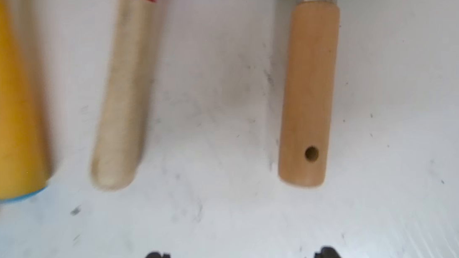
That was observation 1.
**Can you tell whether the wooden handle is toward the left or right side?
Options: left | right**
right

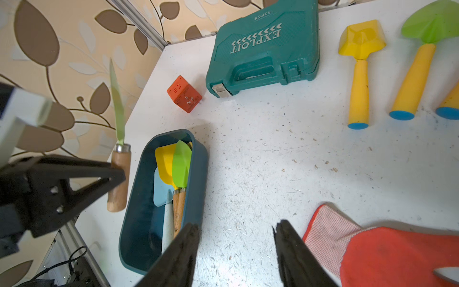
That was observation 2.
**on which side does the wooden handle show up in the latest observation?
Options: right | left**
right

